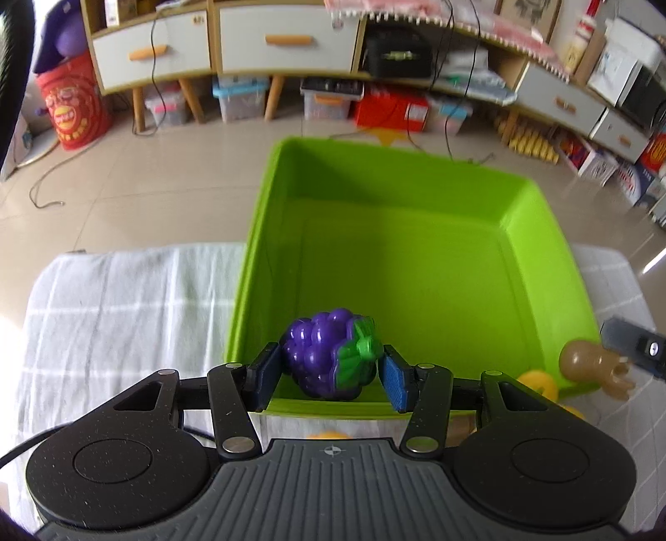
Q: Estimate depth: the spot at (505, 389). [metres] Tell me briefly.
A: Relative to the camera, the spot at (505, 389) sits at a depth of 0.084 m.
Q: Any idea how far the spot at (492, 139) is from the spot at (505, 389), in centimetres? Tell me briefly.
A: The straight-line distance between the spot at (492, 139) and the spot at (505, 389) is 123.9 cm.
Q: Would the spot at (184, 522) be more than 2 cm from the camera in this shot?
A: Yes.
